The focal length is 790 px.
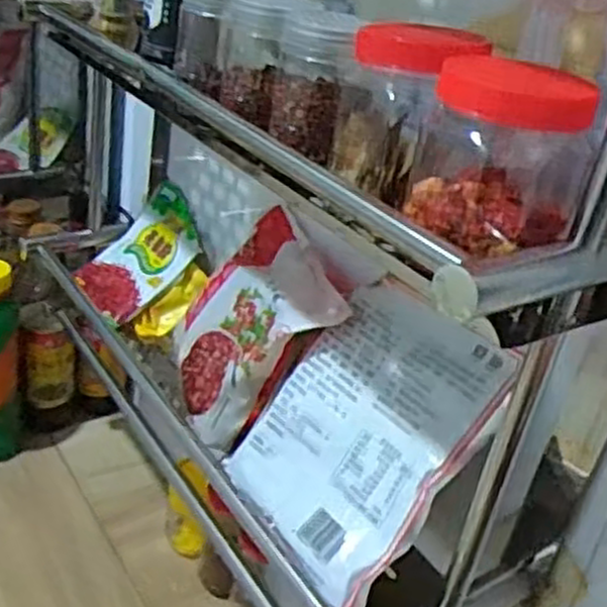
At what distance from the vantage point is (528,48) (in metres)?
0.457

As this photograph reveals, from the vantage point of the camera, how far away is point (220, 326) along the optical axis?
63.4cm

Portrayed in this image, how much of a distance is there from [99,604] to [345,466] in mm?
398

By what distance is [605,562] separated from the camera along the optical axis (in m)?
0.486

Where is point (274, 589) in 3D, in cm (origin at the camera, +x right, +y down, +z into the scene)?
(-2.1, 19.4, 55.2)

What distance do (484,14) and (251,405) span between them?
0.320 metres

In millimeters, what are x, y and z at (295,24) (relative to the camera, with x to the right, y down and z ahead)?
(-5, -159, 443)

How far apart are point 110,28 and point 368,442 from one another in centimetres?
42.8

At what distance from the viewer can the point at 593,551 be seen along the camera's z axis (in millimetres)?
491

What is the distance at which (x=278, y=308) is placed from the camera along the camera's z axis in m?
0.590

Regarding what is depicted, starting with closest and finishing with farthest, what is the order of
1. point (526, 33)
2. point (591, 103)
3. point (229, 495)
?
point (591, 103)
point (526, 33)
point (229, 495)

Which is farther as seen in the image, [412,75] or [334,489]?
[334,489]

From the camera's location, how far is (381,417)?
0.540 metres

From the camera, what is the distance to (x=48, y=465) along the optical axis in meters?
0.935

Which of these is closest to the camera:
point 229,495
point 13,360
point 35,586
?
point 229,495

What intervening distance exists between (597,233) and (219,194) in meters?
0.451

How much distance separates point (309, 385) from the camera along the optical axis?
22.69 inches

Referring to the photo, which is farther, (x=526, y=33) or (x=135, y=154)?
(x=135, y=154)

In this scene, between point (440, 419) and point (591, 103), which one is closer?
point (591, 103)

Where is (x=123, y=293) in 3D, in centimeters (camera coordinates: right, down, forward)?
(-17.8, -1.0, 77.3)

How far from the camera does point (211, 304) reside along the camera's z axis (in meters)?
0.667

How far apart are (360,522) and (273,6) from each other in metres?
0.329

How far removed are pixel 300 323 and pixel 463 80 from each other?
0.880 feet
